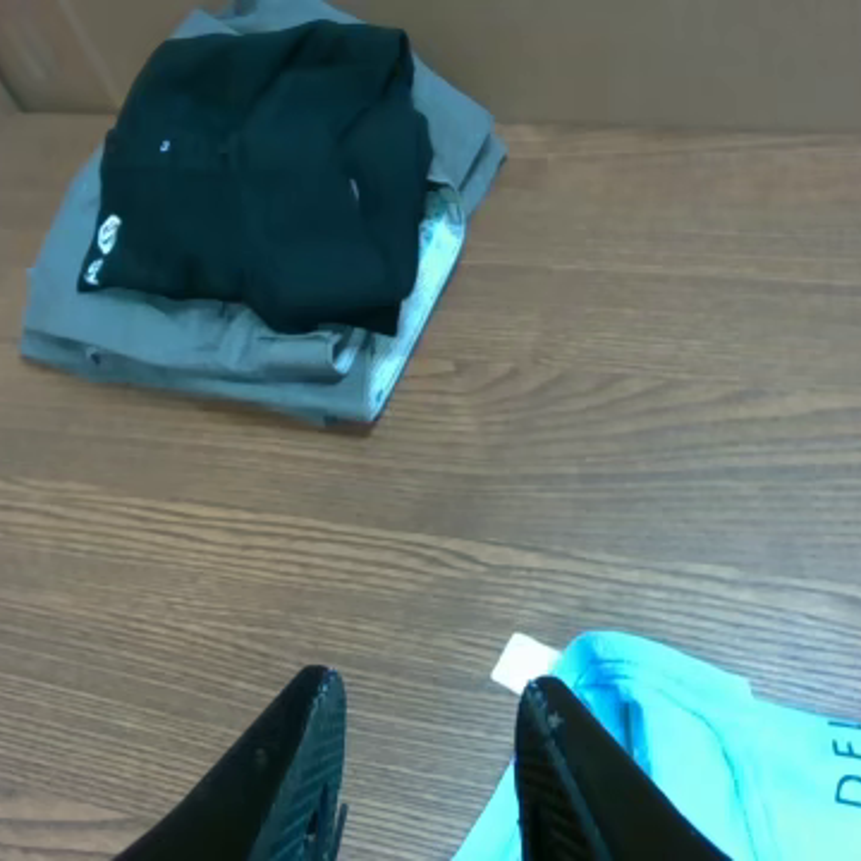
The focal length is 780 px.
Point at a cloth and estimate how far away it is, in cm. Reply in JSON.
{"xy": [266, 147], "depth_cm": 45.5}
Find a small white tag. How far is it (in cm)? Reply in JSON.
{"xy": [532, 658], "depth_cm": 37.6}
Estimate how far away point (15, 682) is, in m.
0.397
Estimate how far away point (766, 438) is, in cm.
43.4
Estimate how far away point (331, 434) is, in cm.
46.7
